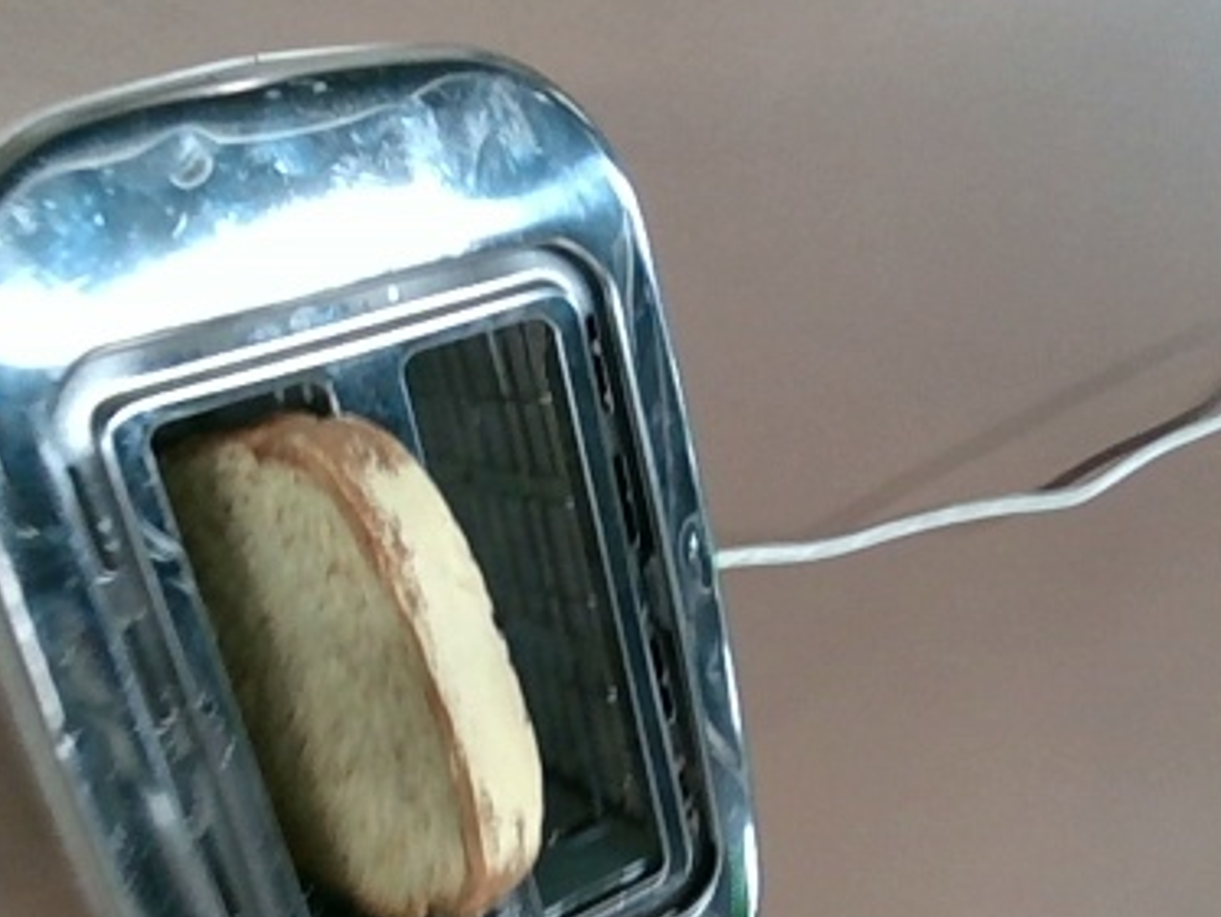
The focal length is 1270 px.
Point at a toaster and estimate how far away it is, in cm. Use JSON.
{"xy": [76, 804], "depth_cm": 23.9}
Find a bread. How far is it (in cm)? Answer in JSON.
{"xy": [357, 654], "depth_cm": 23.8}
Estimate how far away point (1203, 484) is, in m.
0.706
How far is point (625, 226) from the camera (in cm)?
27.3
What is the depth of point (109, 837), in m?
0.242
